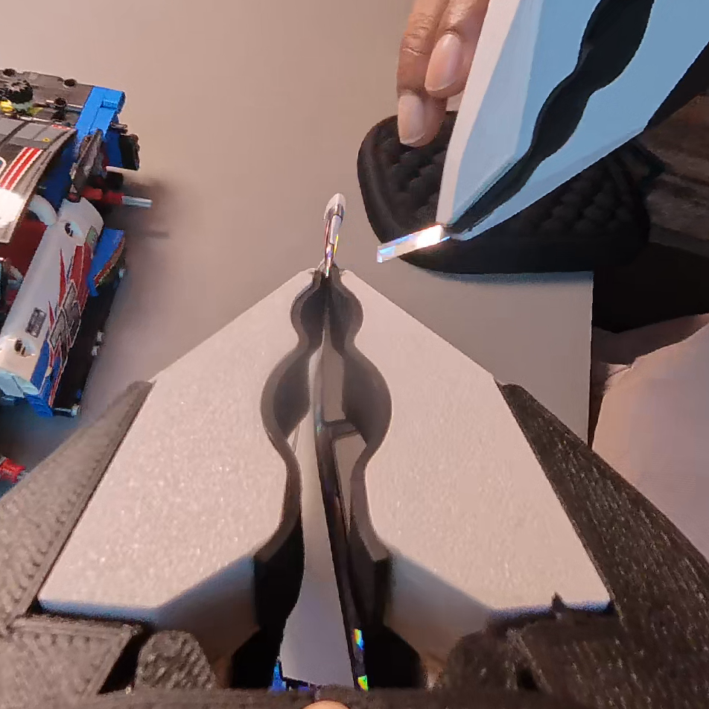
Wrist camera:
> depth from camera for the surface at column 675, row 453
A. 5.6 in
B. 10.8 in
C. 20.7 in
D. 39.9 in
B
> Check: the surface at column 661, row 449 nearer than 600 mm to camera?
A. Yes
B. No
A
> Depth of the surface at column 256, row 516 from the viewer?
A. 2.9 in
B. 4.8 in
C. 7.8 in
A
